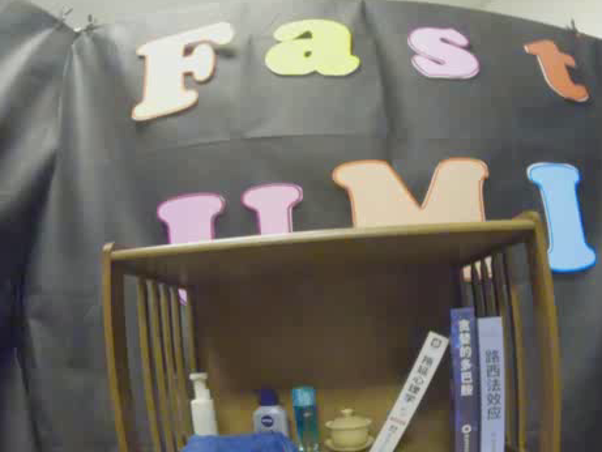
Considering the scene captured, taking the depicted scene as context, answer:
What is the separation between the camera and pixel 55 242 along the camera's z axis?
825mm

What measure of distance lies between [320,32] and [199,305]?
885 mm

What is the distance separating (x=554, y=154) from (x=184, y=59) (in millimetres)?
999

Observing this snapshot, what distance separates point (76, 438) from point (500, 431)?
791mm

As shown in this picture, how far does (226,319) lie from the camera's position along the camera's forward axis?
814 mm

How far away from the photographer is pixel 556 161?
0.960 meters

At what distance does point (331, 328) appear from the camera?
2.619 feet

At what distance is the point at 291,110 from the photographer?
3.259 ft

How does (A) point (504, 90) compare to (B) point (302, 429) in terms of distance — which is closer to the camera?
(B) point (302, 429)

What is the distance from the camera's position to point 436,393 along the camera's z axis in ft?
2.403

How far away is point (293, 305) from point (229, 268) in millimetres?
221

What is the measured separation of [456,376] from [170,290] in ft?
1.641

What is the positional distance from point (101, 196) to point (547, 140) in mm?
1105

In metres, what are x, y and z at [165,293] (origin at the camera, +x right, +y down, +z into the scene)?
(-0.229, 0.121, 0.685)

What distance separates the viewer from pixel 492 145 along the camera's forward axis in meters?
0.969

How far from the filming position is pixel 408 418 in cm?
57.2

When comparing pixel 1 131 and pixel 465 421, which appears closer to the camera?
pixel 465 421

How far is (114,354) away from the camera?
462 mm

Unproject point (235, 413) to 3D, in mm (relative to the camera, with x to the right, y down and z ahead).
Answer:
(-135, 412, 753)

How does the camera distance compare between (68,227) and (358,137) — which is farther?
(358,137)

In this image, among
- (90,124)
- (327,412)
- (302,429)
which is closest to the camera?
(302,429)

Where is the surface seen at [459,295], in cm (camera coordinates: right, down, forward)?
(31.2, 15.0, 79.3)

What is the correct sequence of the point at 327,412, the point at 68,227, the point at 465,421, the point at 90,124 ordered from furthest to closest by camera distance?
the point at 90,124 → the point at 68,227 → the point at 327,412 → the point at 465,421
